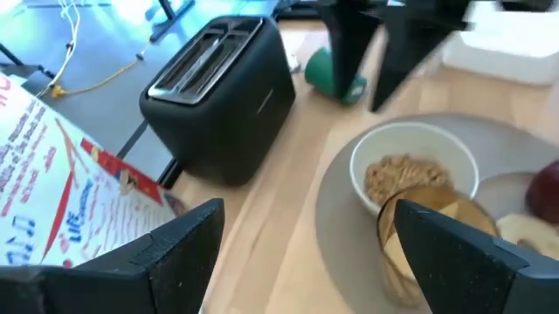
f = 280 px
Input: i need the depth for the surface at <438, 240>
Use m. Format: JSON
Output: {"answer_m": 0.08}
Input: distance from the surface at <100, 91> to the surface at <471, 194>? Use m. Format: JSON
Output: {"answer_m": 2.72}
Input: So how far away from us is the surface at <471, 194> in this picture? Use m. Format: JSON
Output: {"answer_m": 0.34}
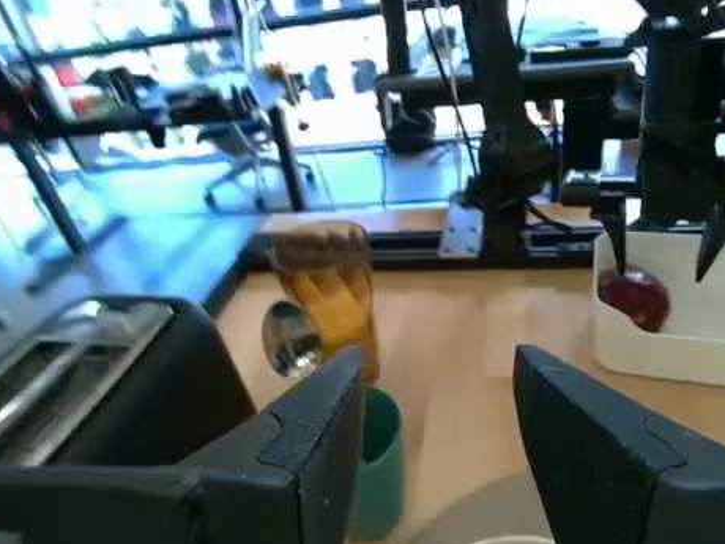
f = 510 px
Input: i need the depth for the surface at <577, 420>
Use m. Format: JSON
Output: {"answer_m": 0.07}
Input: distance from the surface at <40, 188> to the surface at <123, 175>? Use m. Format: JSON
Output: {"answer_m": 1.14}
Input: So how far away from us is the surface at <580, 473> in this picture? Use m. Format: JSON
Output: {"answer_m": 0.07}
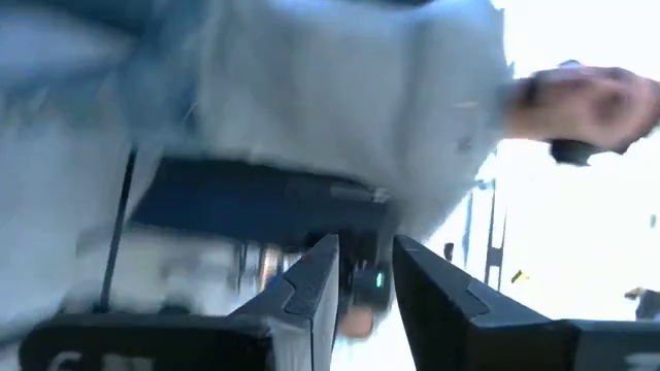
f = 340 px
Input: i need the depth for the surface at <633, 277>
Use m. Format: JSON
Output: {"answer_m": 1.51}
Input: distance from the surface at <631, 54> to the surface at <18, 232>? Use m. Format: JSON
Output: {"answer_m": 2.05}
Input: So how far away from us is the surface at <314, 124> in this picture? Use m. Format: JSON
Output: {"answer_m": 0.41}
